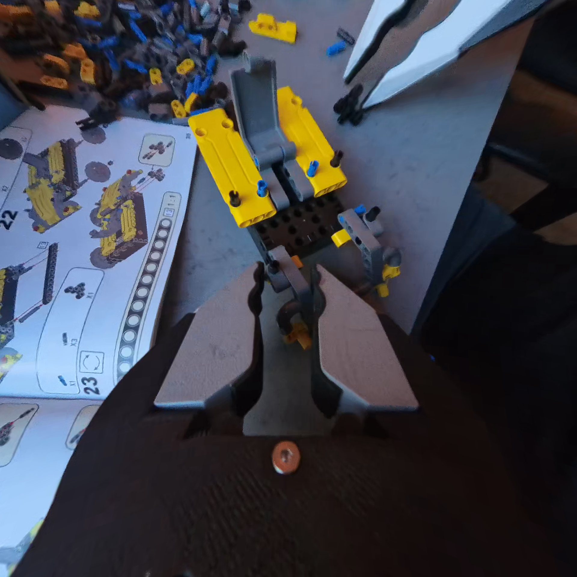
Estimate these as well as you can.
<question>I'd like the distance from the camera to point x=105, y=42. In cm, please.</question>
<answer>17.1 centimeters.</answer>
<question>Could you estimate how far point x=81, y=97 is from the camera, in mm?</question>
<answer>160 millimeters.</answer>
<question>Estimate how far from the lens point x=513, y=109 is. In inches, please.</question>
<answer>10.7 inches.</answer>
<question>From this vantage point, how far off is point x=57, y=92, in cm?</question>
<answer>16.5 centimeters.</answer>
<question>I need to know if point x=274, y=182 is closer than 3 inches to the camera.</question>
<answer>No.</answer>
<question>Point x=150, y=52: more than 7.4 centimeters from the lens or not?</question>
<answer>Yes.</answer>
